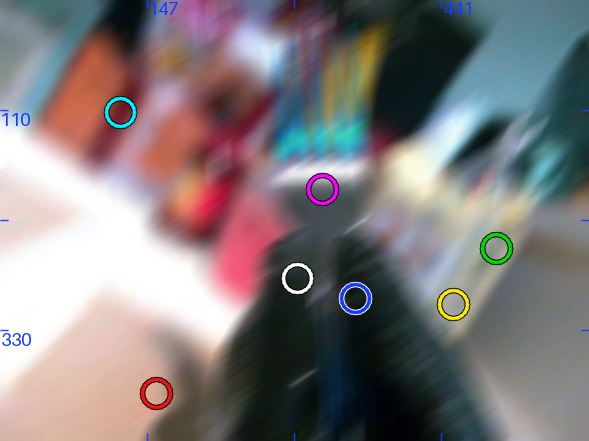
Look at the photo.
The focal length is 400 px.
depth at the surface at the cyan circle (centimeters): 40.7
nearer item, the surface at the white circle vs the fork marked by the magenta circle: surface at the white circle
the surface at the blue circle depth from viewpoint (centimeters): 7.2
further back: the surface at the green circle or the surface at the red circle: surface at the green circle
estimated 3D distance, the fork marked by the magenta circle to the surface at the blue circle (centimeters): 5.3
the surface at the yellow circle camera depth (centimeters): 37.1
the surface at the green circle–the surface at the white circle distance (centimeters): 34.0
